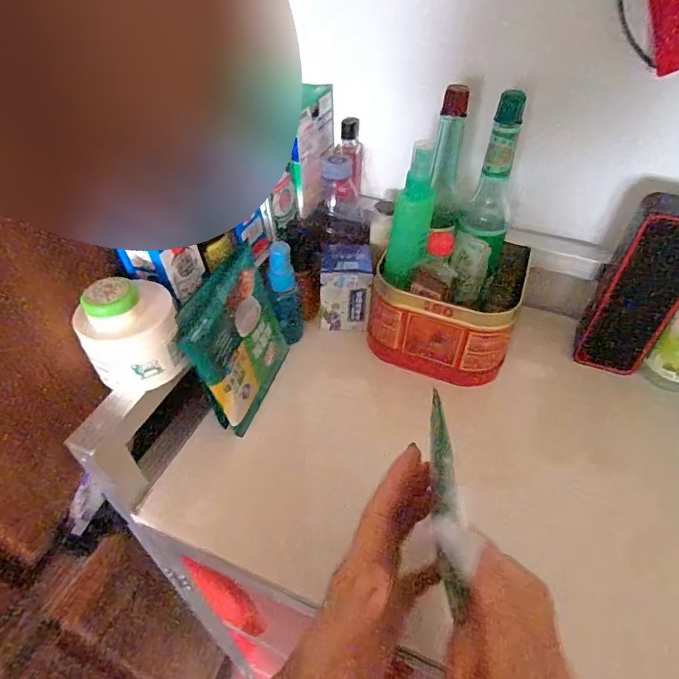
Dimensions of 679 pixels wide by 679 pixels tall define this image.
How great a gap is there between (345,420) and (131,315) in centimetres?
34.2

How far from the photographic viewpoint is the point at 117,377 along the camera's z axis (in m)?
0.35

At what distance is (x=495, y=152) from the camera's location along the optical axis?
418 millimetres

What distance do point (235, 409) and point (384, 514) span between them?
201 mm

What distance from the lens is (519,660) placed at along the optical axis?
0.23m

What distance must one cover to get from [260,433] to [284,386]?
6.5 centimetres

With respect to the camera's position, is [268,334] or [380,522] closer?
[380,522]

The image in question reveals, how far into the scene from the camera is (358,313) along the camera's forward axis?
0.52 m

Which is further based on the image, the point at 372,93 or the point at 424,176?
the point at 372,93

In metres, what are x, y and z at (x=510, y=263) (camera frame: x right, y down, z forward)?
(0.185, -0.083, 0.511)

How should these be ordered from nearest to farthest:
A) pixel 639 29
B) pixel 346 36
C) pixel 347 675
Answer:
pixel 347 675 < pixel 639 29 < pixel 346 36

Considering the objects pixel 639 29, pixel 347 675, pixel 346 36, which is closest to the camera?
pixel 347 675

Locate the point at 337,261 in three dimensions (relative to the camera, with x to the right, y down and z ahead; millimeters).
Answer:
(-2, -80, 485)

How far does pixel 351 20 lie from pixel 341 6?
0.061 ft

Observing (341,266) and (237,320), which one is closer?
(237,320)

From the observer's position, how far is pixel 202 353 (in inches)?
14.99

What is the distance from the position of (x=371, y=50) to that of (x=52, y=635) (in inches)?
27.77

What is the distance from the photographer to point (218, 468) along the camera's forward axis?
21.74 inches

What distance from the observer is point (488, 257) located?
47.7 centimetres

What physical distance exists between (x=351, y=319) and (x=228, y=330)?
0.532 ft

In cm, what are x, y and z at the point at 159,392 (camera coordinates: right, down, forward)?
(-14.1, 4.2, 37.1)

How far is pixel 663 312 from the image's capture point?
43.0 cm

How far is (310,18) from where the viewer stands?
1.866 ft
